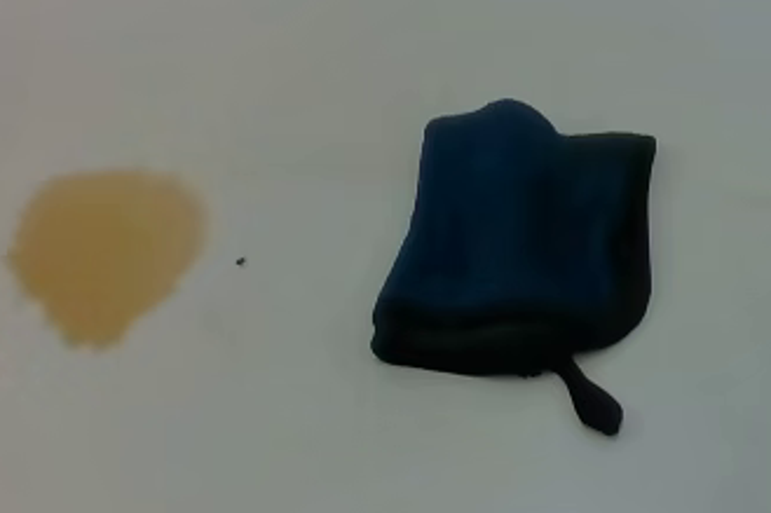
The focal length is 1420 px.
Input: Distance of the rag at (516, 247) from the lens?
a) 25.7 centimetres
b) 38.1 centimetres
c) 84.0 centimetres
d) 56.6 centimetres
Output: d
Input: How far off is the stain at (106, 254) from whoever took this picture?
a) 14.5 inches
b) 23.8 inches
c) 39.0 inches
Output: b
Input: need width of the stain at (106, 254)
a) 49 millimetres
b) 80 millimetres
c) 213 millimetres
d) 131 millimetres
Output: b
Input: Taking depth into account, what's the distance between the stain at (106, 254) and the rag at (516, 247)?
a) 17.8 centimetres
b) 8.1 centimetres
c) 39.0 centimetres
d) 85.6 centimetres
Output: a
